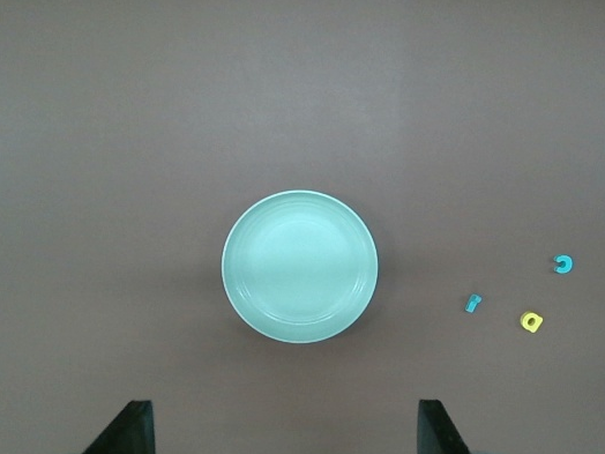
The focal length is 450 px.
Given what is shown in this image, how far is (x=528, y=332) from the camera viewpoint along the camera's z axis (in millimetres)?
601

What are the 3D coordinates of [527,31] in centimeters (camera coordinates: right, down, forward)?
(28.1, -24.4, 55.6)

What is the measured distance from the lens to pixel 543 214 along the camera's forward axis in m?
0.58

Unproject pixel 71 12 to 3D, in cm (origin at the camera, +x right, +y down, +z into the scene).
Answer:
(-28.3, -26.3, 56.0)

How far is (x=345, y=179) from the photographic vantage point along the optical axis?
58.1 cm

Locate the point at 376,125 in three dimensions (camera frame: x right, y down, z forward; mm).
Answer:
(95, -129, 572)

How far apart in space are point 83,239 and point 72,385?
0.676 ft

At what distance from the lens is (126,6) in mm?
558

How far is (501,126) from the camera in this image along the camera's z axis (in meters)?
0.57

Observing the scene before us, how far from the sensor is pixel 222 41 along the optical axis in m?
0.56

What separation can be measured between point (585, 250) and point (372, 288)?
297 mm

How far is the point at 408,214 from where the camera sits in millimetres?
585

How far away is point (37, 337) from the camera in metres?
0.61

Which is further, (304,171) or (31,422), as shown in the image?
(31,422)

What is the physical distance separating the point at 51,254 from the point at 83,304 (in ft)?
0.26

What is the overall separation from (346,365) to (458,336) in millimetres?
159

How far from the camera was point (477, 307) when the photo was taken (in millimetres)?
598

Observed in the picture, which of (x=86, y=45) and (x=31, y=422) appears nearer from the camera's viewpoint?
(x=86, y=45)

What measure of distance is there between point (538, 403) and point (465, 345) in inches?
5.53

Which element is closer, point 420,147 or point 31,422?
point 420,147

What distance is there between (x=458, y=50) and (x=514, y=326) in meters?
0.37
